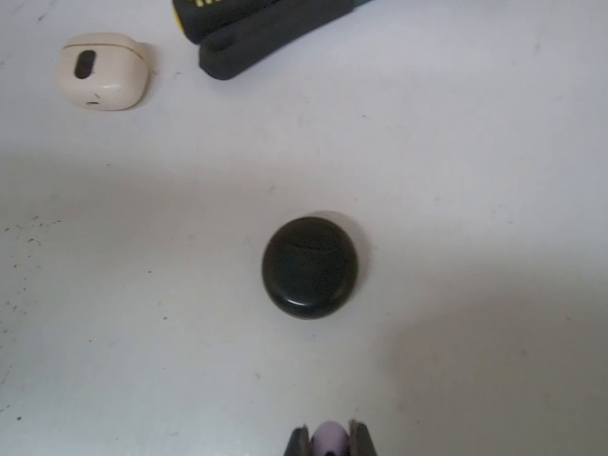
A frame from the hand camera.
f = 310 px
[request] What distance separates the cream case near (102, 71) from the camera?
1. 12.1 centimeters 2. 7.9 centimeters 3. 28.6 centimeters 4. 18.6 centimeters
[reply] 4
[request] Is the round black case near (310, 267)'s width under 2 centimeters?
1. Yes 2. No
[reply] 2
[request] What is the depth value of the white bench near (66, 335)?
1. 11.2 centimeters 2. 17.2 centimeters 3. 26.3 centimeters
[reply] 2
